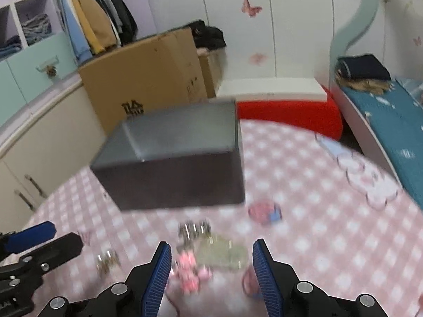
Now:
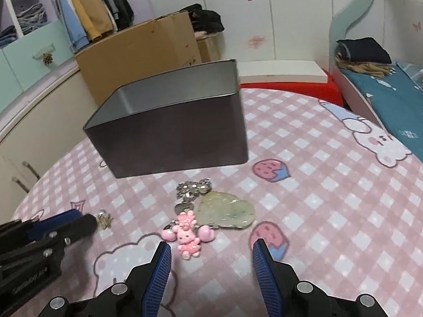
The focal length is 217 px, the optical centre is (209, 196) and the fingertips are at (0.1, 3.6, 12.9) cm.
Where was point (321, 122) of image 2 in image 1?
[315, 161]
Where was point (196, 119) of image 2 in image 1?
[196, 167]
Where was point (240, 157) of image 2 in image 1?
[237, 198]
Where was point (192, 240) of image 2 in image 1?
[192, 279]
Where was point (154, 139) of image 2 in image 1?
[157, 181]
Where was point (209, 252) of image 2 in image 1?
[207, 291]
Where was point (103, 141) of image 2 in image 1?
[109, 178]
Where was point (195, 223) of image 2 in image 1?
[195, 263]
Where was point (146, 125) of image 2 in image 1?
[151, 168]
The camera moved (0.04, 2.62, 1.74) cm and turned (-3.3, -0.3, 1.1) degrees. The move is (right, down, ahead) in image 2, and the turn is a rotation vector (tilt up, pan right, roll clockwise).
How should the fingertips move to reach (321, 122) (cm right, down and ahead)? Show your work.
In image 1: (315, 161)
Lens distortion: too large to triangulate
Depth ≈ 20.9 cm
Right of the camera ≈ 12.4 cm
Down from the camera ≈ -8.2 cm
Offset = (right, down, depth) − fingertips = (12.4, -8.2, 20.9) − (0.1, 3.6, 12.9) = (12.3, -11.8, 8.0) cm
Would the fingertips close on that exact spot? no
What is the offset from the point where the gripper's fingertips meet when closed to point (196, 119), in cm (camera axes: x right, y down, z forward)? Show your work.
In image 1: (196, 167)
Lens distortion: too large to triangulate
Depth ≈ 15.9 cm
Right of the camera ≈ -1.0 cm
Down from the camera ≈ -5.9 cm
Offset = (right, down, depth) − fingertips = (-1.0, -5.9, 15.9) − (0.1, 3.6, 12.9) = (-1.1, -9.5, 3.0) cm
Would the fingertips close on that exact spot? no
